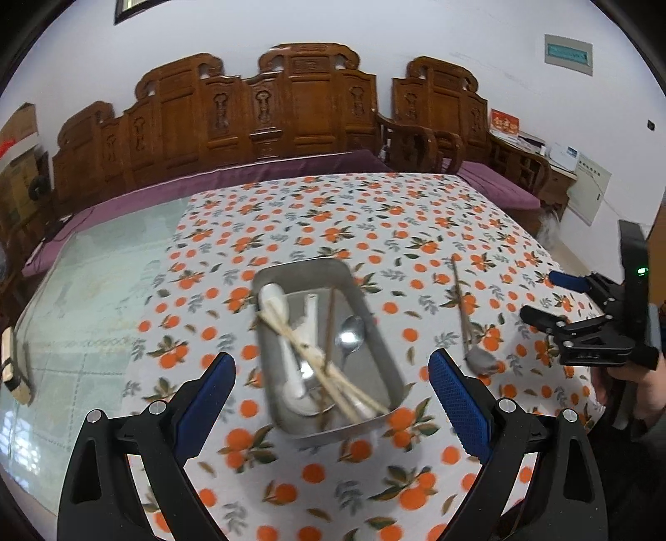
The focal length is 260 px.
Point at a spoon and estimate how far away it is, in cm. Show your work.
Position in the image: (350, 338)
Endpoints: (336, 336), (359, 348)
Size in the image = √((359 − 336)² + (348 − 336)²) = 26 px
Real size ≈ 3.0 cm
Distance = focal length × real size ÷ size in the image = 260 × 3.0 ÷ 26 = 30.0 cm
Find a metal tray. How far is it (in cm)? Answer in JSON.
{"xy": [371, 368], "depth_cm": 27.5}
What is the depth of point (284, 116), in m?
1.078
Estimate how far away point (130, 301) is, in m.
0.341
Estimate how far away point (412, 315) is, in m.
0.333
